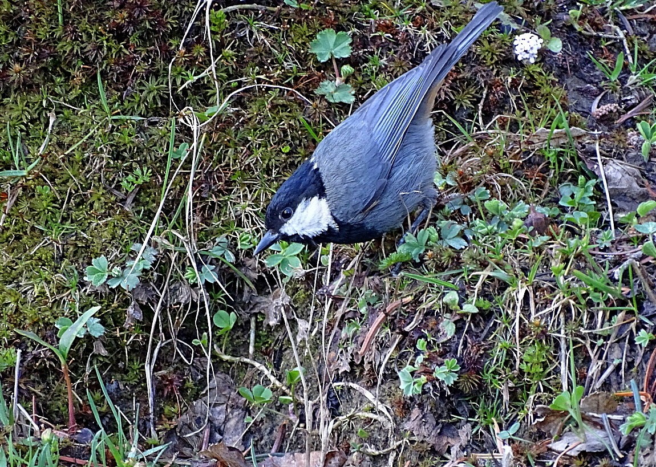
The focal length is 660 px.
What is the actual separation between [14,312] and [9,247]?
45 cm

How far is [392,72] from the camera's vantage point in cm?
466

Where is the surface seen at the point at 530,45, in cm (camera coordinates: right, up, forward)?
(138, 128, 448)

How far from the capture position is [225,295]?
4.25 meters

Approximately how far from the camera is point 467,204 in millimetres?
4141

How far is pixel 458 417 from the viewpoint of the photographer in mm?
3385

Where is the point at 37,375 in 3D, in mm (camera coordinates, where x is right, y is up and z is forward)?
(-1679, -822, 3801)

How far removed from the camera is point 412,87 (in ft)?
14.1

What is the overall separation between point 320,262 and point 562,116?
179 cm

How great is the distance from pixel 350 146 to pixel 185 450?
2108mm

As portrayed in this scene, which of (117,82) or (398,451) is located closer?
(398,451)

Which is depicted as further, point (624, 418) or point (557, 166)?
point (557, 166)

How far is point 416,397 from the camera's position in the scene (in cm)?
349

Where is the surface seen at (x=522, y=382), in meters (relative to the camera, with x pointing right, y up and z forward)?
(0.99, -0.75, 3.33)

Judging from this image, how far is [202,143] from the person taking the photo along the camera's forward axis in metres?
4.40

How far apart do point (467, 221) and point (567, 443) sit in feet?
4.90

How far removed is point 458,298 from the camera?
3625 millimetres

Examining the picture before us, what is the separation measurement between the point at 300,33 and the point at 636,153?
93.0 inches

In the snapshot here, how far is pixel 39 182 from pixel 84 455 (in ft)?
5.77

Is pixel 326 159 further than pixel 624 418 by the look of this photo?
Yes

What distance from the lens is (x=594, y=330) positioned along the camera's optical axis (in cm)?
331
